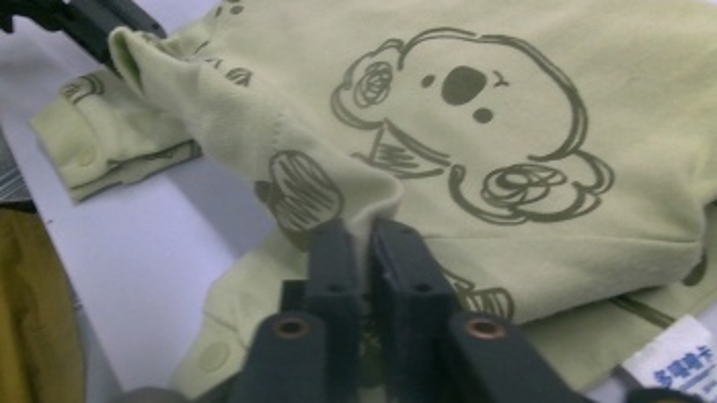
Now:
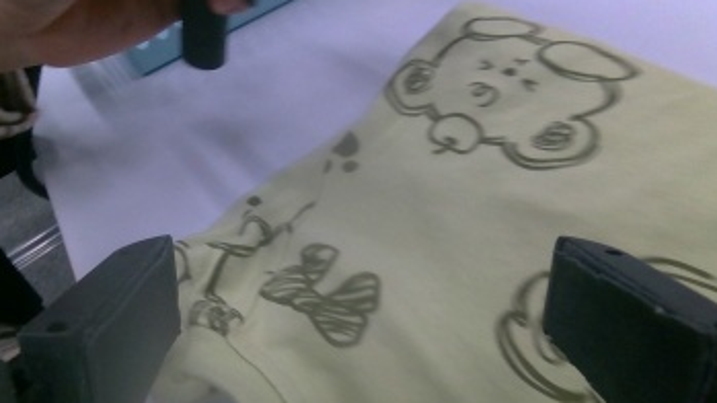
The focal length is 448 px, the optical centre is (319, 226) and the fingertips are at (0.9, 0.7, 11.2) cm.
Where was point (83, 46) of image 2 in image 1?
out of view
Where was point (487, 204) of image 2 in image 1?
[337, 19]
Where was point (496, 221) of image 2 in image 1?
[340, 30]
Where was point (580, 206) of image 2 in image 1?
[399, 6]
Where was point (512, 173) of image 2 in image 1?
out of view
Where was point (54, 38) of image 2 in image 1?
out of view
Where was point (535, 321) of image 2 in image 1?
[355, 84]
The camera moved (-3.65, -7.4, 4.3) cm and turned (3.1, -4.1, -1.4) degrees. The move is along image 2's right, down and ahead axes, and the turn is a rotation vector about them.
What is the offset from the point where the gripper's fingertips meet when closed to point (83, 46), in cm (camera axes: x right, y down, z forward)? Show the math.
Match in image 1: out of view, so can't triangulate
Depth ~ 22.0 cm
Right of the camera ~ -11.7 cm
Down from the camera ~ -9.0 cm
Offset = (right, down, depth) - fingertips = (-11.7, -9.0, 22.0) - (0.9, 0.7, 11.2) = (-12.6, -9.7, 10.8) cm
If I closed now, would that point be between the fingertips? no
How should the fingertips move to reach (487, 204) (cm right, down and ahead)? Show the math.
Match in image 1: (337, 19)
Lens distortion: small
Corrected for the turn = (337, 19) rotated by (-3.1, 4.1, 1.4) degrees = (373, 48)
Parallax in y = 48 - 204 = -156 px
Pixels from centre = 48 - 226 = -178 px
Depth = (focal length * move down - pixels from centre * move ahead) / parallax = (448 * (-7.4) - (-178) * 4.3) / (-156) = (-3315.2 - (-765.4)) / (-156) = -2549.8 / (-156) = 16.3 cm
Right of the camera = (x - centre x) * depth / focal length = (487 - 319) * 16.3 / 448 = 6.1 cm
Down from the camera = (y - centre y) * depth / focal length = (204 - 226) * 16.3 / 448 = -0.8 cm
Offset = (right, down, depth) - fingertips = (6.1, -0.8, 16.3) - (0.9, 0.7, 11.2) = (5.2, -1.5, 5.1) cm
If I closed now, would that point be between the fingertips? no
